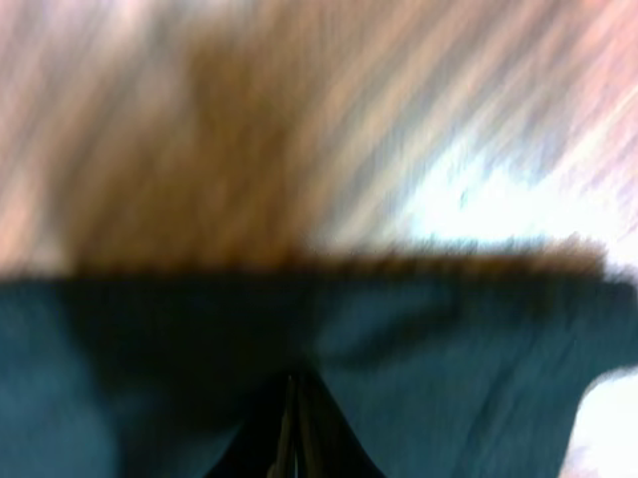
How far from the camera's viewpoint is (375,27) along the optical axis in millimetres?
68

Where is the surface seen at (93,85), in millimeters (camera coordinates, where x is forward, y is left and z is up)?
(68, 37, 25)

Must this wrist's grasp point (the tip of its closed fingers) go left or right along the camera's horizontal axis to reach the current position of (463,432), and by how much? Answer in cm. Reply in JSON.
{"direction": "right", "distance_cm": 4.0}

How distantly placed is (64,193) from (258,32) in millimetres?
44

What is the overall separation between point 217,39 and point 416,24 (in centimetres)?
3.2

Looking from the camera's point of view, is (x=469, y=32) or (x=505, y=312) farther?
(x=505, y=312)

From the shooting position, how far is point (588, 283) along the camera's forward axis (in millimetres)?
92

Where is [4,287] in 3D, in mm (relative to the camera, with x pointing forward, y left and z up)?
(80, 61, -9)

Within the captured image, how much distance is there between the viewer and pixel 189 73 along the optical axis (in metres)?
0.069

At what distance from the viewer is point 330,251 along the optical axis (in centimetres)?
8.4

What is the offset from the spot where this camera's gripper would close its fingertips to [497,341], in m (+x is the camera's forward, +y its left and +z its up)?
(0.000, -0.044, 0.012)

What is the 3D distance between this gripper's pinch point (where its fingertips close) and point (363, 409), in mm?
17

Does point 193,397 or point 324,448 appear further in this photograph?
point 193,397

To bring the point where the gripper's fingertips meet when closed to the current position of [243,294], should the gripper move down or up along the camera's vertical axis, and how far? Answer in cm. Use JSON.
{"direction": "up", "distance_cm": 2.4}

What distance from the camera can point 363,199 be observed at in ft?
0.263

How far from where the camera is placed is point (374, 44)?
0.070 meters

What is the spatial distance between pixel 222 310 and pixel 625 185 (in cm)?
8.1

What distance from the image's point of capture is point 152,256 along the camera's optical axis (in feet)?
0.264

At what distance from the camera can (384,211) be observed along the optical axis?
81mm

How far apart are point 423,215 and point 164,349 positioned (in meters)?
0.059

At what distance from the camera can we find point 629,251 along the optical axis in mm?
90

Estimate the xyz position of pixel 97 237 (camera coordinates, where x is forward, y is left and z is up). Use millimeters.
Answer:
(78, 41, 0)

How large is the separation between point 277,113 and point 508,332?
0.218 ft

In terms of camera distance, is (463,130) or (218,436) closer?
(463,130)
